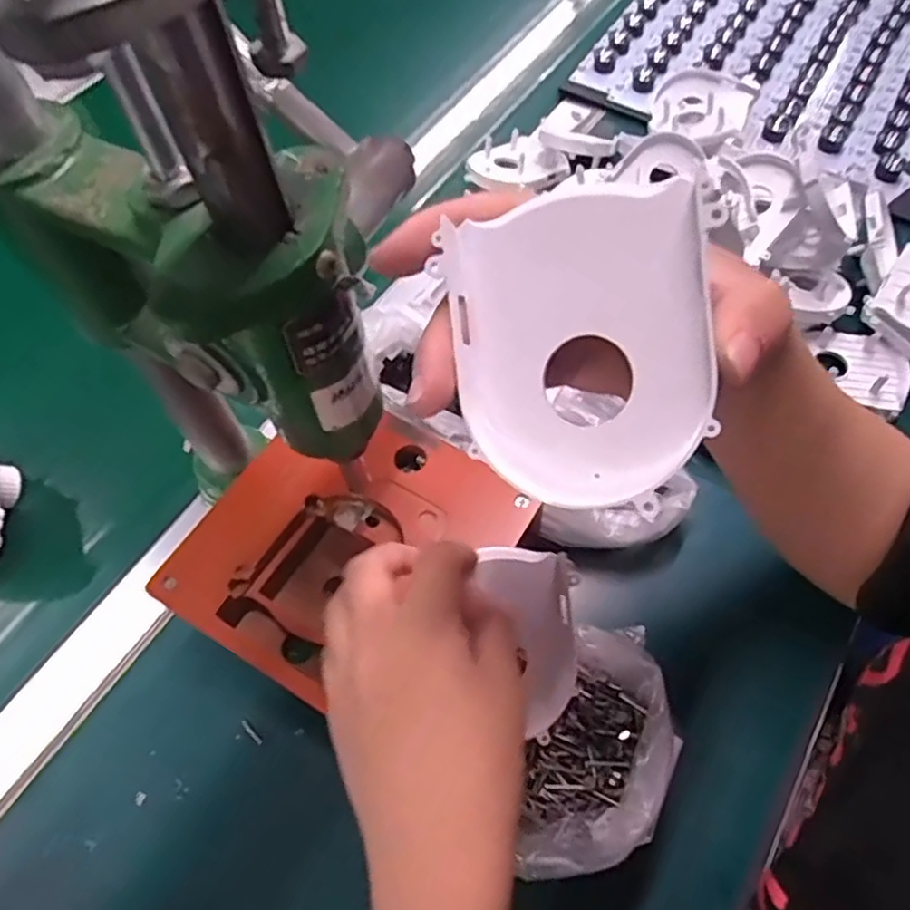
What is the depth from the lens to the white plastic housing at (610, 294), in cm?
18.8
